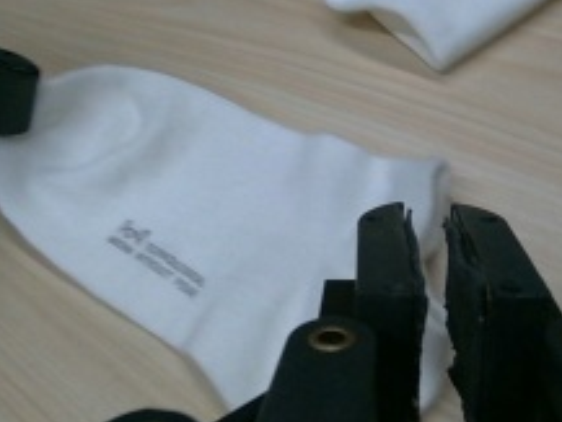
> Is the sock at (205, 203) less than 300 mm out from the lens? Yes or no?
yes
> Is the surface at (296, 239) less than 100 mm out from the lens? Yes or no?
no
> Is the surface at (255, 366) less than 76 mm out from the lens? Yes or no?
no
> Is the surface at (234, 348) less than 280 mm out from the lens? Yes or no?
yes
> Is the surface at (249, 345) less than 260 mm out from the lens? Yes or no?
yes
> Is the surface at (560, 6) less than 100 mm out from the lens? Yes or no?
no
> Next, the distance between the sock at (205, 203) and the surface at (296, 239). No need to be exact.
38 mm
